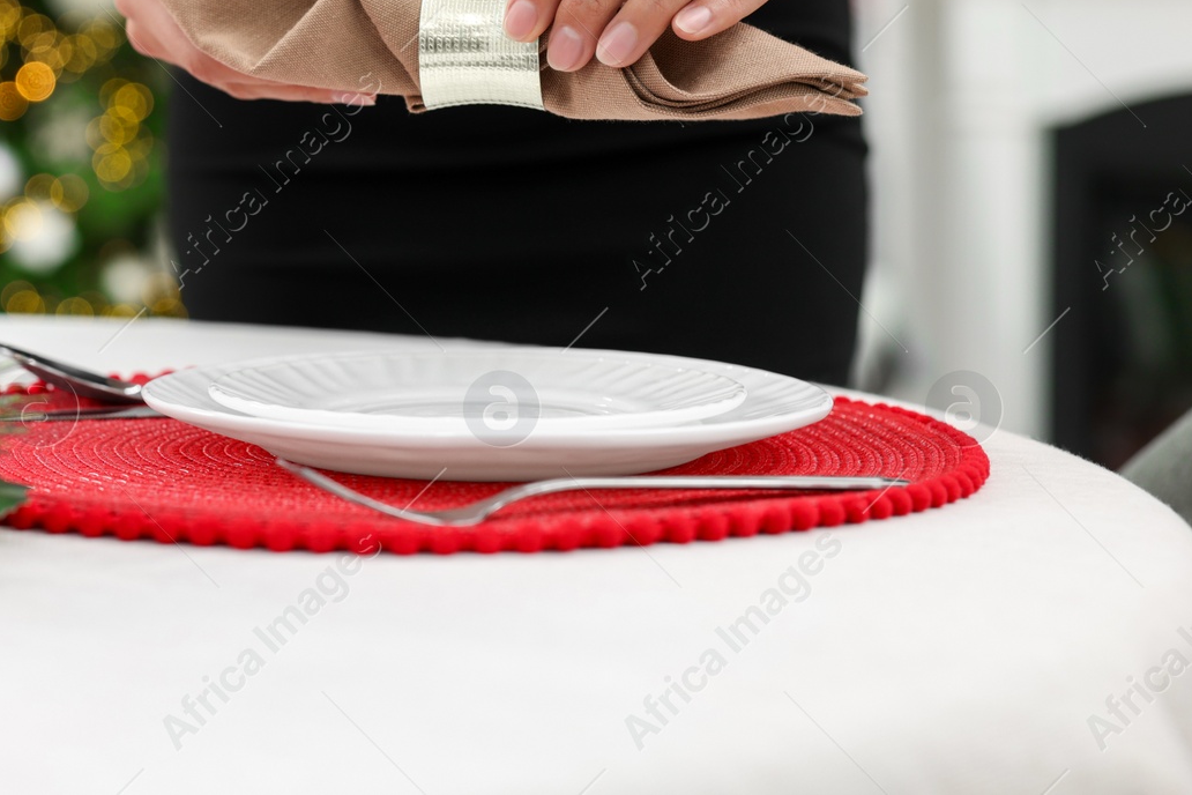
Operator: What distance separates the white plate near 489,430 from the camera?
A. 71.9 in B. 35.2 in C. 8.4 in D. 17.2 in
Robot: B
Operator: The fork or the silver napkin ring: which one is farther away from the camera?
A. the fork B. the silver napkin ring
Robot: B
Operator: How far is it from the folded napkin near 382,42 over to the white plate near 489,430?
A. 16.2 in B. 9.0 in
Robot: B
Operator: What distance separates the red round placemat near 302,517 from the camera?
A. 63.4 in B. 34.9 in
Robot: B
Operator: How far is the folded napkin near 382,42 from me, looking through this camera?
A. 20.1 in B. 41.9 in
Robot: B
Operator: Quick one: the spot at 789,86 or the spot at 472,555, which is farther out from the camera?
A. the spot at 472,555 B. the spot at 789,86
Robot: B
Operator: How far back from the lens is the spot at 90,401?
A. 43.0 in B. 70.1 in
Robot: A
